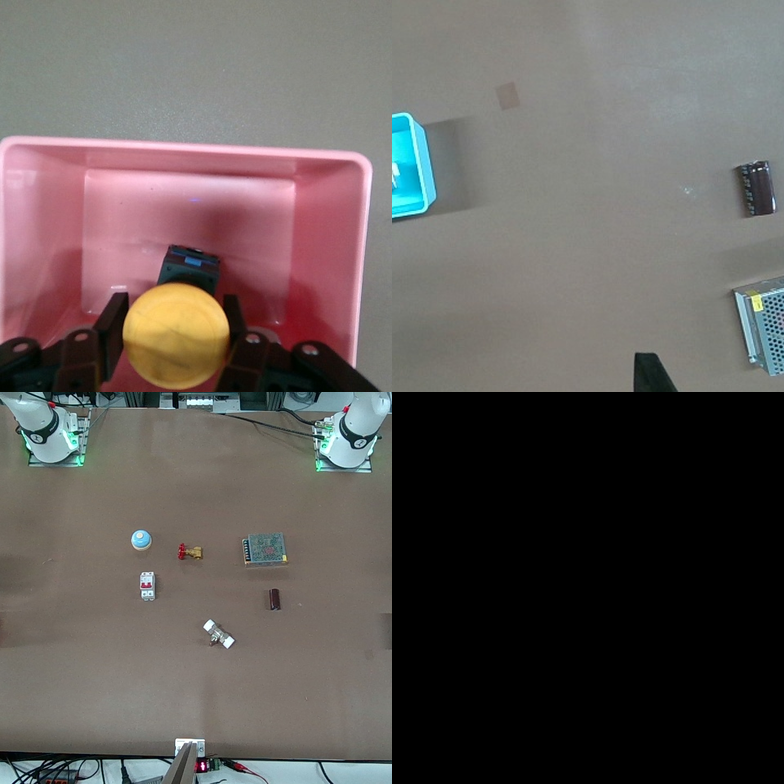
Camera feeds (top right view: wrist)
To be level with the cyan box seen at x=420, y=150, the gripper must still advance 34cm.
The sideways and vertical offset from the gripper's axis to the cyan box seen at x=420, y=150 is 12cm to the left and 8cm up.
